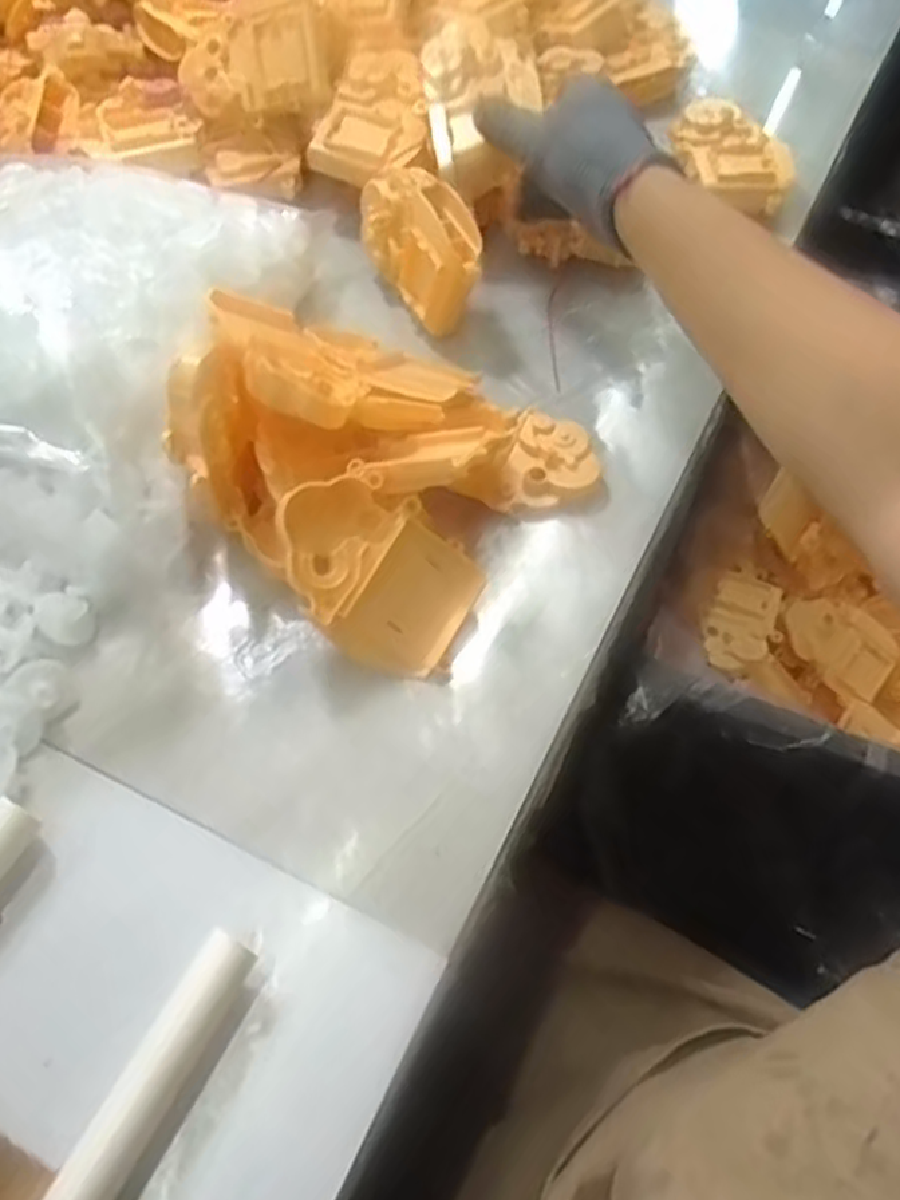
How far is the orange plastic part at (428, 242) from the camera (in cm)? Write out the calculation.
Opposite edges: (364, 186), (464, 314)
Physical size ≈ 9.5 cm
Size in the image = √((464 - 364)² + (314 - 186)²) = 162 px
Focal length ≈ 910 px
Depth = focal length × physical size / size in the image = 910 × 9.5 / 162 = 53.4 cm
